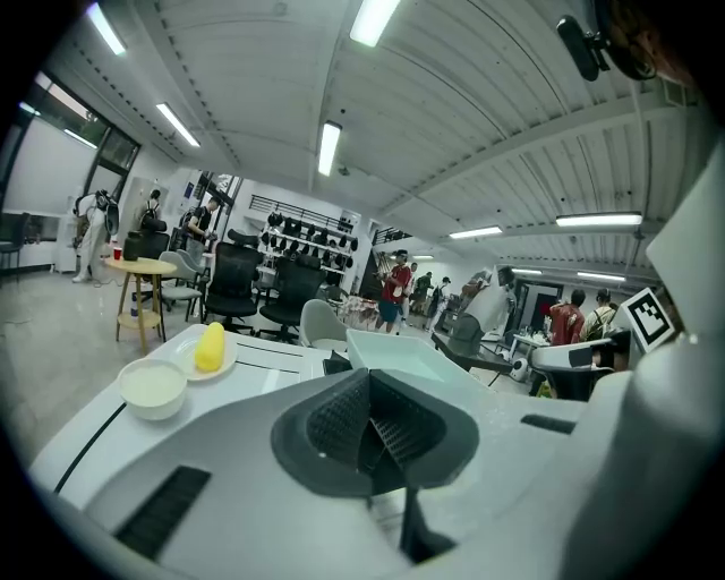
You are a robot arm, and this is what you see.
the spot at <280, 156> z-depth (m)	2.4
Euclidean distance the spot at <489, 259> to the spot at <409, 179> (m)	3.3
nearer item, the spot at <409, 179> vs the spot at <489, 259>	spot at <409, 179>
the spot at <496, 198> depth estimate (m)	2.2
range to the spot at <404, 242> (m)	5.5
the spot at <296, 178> z distance from camera (m)	3.2
the spot at <491, 304> range from camera (m)	1.5
